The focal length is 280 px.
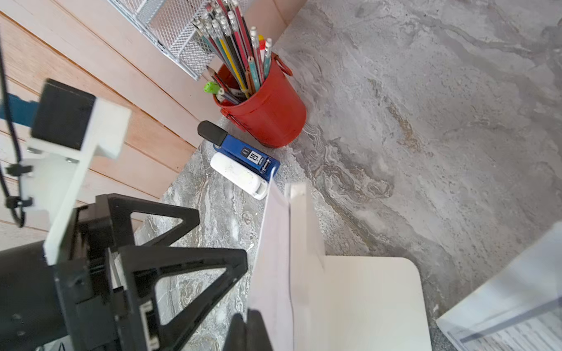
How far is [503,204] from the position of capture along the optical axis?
28.8 cm

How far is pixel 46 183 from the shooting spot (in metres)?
0.146

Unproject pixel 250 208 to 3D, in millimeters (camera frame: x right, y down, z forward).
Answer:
(-50, 46, 422)

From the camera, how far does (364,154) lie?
1.209 feet

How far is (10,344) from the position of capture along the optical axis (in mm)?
126

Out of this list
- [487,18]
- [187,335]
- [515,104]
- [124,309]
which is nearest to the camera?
[124,309]

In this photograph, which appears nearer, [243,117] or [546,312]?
[546,312]

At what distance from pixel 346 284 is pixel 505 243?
5.86 inches

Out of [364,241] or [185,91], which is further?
[185,91]

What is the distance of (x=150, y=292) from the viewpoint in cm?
14.1

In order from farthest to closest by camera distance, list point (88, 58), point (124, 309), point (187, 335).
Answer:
point (88, 58) > point (187, 335) > point (124, 309)

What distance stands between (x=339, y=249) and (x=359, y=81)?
0.726 ft

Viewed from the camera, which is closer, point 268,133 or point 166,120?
point 268,133

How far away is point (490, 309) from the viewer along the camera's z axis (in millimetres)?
186

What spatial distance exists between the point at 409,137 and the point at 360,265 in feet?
0.500

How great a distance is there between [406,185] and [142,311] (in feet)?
0.964

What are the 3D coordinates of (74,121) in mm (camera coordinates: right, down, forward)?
(-117, -28, 143)

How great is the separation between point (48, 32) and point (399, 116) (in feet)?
1.615

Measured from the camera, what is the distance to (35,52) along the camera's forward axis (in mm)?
354

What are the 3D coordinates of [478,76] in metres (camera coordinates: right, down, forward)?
(0.218, -0.104, 0.337)

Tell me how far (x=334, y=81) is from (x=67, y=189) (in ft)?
1.224

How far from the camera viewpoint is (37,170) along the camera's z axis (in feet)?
0.473

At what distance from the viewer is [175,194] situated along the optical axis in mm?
514
